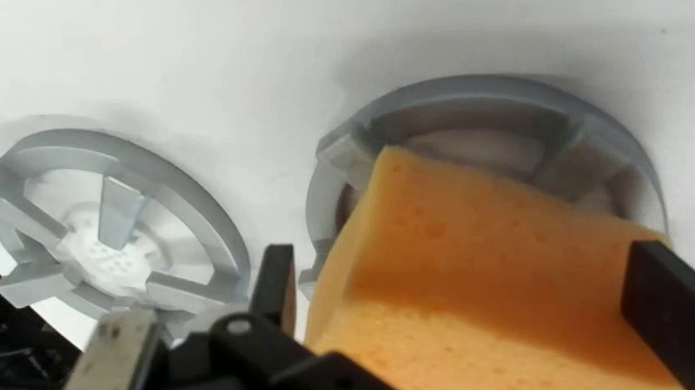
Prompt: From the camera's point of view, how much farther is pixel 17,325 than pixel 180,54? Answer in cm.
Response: 134.7 cm

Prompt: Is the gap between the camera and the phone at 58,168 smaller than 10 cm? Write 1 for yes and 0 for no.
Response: I can't tell, because I don't see any phone.

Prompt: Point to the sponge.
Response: 487,260

